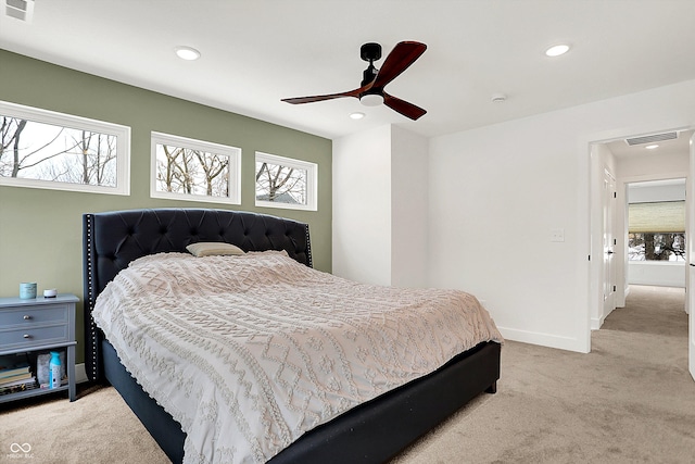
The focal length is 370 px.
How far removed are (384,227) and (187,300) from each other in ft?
7.95

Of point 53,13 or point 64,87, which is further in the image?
point 64,87

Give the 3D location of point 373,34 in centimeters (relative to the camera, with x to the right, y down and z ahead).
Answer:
(16, -123, 232)

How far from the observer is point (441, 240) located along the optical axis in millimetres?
4621

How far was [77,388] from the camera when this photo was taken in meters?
2.70

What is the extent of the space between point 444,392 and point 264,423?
4.02 ft

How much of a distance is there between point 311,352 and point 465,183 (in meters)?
3.51

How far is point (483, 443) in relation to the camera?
1968 millimetres

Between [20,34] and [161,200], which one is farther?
[161,200]

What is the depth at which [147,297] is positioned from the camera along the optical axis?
88.1 inches

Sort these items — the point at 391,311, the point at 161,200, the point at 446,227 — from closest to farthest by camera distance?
the point at 391,311, the point at 161,200, the point at 446,227

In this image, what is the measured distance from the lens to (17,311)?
2.28 meters

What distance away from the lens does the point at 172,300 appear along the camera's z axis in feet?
7.23

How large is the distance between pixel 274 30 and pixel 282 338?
1.89 metres

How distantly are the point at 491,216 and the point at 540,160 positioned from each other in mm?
762

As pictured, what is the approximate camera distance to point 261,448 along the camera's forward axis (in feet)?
3.74

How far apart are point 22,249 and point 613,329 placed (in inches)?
229

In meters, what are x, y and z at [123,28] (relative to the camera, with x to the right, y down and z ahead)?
(-1.37, -1.24, 2.28)

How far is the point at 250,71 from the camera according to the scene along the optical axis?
2.87 m

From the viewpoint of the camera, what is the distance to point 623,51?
254cm

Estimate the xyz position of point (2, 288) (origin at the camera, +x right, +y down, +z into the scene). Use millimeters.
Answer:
(-2313, 379, 2512)

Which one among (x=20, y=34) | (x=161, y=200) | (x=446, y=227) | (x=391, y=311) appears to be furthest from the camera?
(x=446, y=227)
